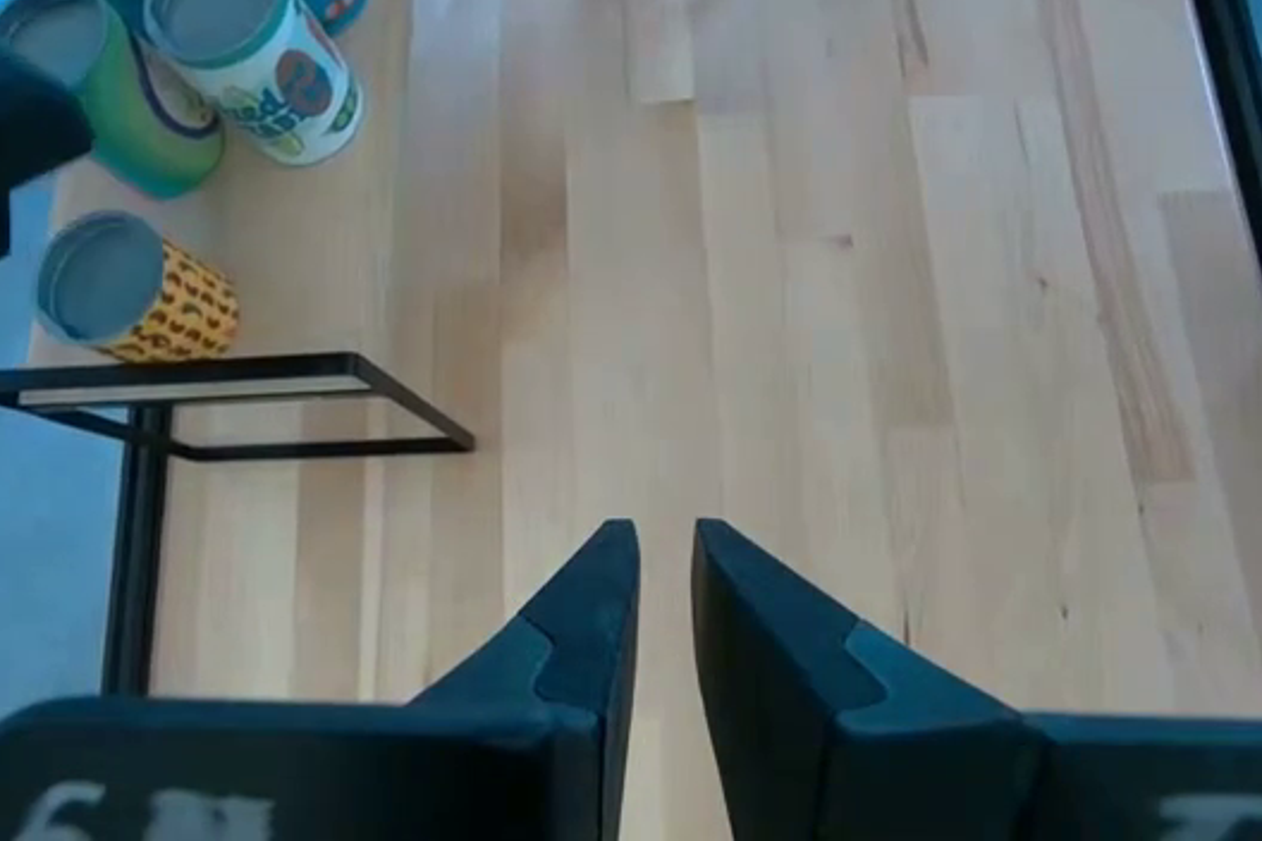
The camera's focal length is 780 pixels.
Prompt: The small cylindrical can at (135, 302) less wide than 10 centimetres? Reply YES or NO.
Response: YES

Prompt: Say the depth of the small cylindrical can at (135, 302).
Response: 34.3 centimetres, roughly.

